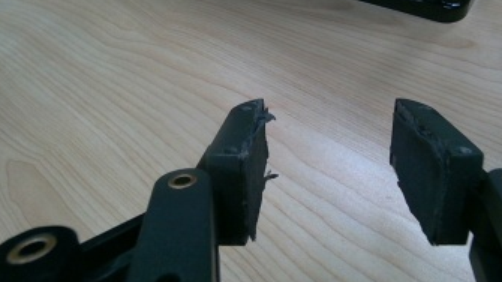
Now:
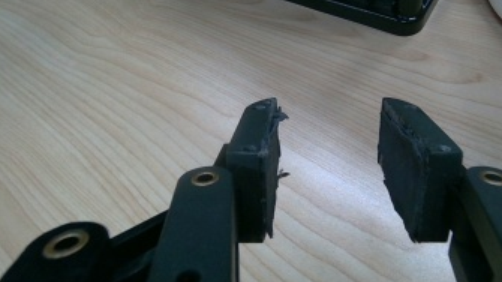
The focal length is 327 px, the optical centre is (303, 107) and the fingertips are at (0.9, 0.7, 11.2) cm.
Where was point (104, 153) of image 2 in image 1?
[141, 146]
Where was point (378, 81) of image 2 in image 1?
[422, 70]
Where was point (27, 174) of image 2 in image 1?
[66, 167]
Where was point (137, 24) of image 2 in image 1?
[168, 17]
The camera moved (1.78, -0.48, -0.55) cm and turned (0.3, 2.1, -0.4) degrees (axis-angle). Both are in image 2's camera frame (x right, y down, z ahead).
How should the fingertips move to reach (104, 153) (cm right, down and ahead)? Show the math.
In image 1: (141, 146)
Lens distortion: small, but there's too little parallax to triangulate reliably
Depth ≈ 21.3 cm
Right of the camera = (x - centre x) · depth / focal length = (104 - 303) · 21.3 / 327 = -13.0 cm
Down from the camera = (y - centre y) · depth / focal length = (153 - 107) · 21.3 / 327 = 3.0 cm
Offset = (right, down, depth) - fingertips = (-13.0, 3.0, 21.3) - (0.9, 0.7, 11.2) = (-13.9, 2.3, 10.1) cm
If I closed now, would that point be between the fingertips? no
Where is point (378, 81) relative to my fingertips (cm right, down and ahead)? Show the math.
In image 1: (422, 70)
Lens distortion: small
Corrected for the turn = (422, 70) rotated by (-0.3, -2.1, 0.4) degrees = (409, 73)
Disparity in x = 409 - 378 = 31 px
Pixels from centre = 409 - 303 = 106 px
Depth = (focal length · move right - pixels from centre · move ahead) / disparity = (327 · 1.78 - 106 · (-0.55)) / 31 = (582.06 - (-58.3)) / 31 = 640.36 / 31 = 20.7 cm
Right of the camera = (x - centre x) · depth / focal length = (378 - 303) · 20.7 / 327 = 4.7 cm
Down from the camera = (y - centre y) · depth / focal length = (81 - 107) · 20.7 / 327 = -1.6 cm
Offset = (right, down, depth) - fingertips = (4.7, -1.6, 20.7) - (0.9, 0.7, 11.2) = (3.8, -2.3, 9.5) cm
If I closed now, would that point be between the fingertips? no
